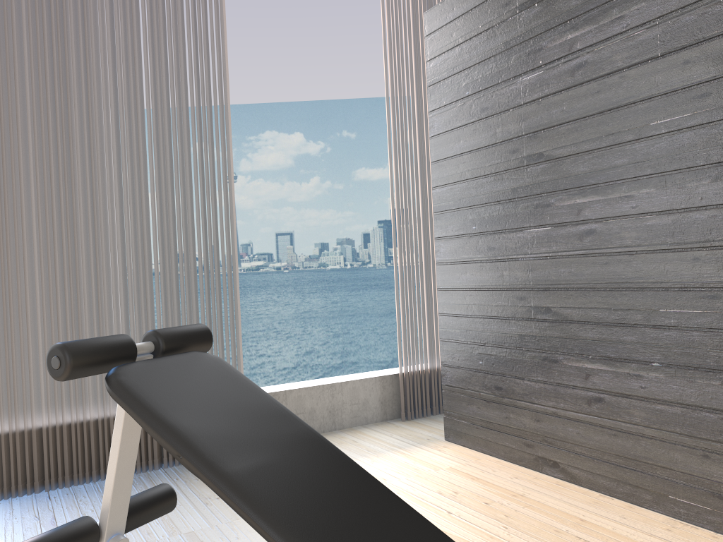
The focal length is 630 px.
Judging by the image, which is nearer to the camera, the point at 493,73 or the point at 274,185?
the point at 493,73

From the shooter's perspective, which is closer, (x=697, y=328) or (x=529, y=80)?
(x=697, y=328)

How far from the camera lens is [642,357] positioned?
84.4 inches

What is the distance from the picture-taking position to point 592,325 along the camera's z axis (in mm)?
2319

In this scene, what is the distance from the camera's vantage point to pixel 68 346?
1309 mm

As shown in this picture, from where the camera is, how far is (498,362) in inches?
109

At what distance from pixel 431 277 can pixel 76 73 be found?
2.11 metres

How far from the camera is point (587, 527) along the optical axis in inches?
79.9

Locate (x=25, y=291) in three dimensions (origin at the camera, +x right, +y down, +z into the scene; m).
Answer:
(-1.41, 0.08, 2.63)

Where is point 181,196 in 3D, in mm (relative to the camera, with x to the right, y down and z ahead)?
(-852, -353, 2967)

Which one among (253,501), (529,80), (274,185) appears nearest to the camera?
(253,501)

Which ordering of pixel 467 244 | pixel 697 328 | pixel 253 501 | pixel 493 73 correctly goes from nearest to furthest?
1. pixel 253 501
2. pixel 697 328
3. pixel 493 73
4. pixel 467 244

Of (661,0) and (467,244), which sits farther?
(467,244)

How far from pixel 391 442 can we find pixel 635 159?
1.78 m

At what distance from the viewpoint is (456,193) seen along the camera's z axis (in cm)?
297

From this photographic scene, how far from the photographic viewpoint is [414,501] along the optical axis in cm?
233

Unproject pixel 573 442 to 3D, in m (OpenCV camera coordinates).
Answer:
(0.82, 0.66, 2.42)

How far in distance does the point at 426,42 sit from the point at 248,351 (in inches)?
1194

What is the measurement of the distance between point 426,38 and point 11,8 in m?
1.86

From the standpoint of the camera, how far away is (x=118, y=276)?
113 inches

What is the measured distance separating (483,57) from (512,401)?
4.97 feet

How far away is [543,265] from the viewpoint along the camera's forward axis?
2.52m

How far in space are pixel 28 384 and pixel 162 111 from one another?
136 centimetres
